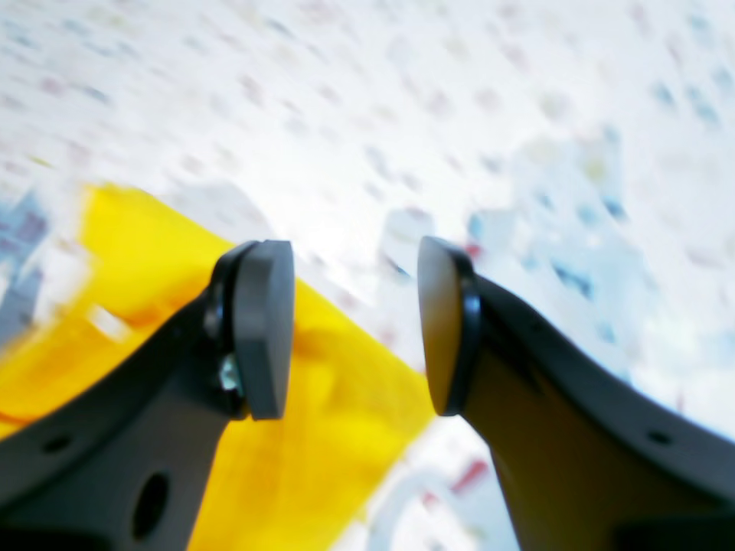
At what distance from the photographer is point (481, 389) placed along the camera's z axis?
87 millimetres

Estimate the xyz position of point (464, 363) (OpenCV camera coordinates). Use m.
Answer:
(0.020, 0.018, 0.088)

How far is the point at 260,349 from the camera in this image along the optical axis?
8.3cm

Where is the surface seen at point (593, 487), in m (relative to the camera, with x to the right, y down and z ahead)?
(0.031, 0.029, 0.059)

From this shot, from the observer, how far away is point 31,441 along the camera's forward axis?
5.3 cm

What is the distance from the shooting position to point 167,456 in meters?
0.068

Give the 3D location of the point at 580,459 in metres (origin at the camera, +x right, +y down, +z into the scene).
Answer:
(0.030, 0.026, 0.061)

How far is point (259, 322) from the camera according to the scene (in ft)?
0.270

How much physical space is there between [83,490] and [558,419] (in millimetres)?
65

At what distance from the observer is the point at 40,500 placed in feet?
0.144

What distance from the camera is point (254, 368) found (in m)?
0.085

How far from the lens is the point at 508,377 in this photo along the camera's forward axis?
0.077m

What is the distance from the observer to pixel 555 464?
6.6cm
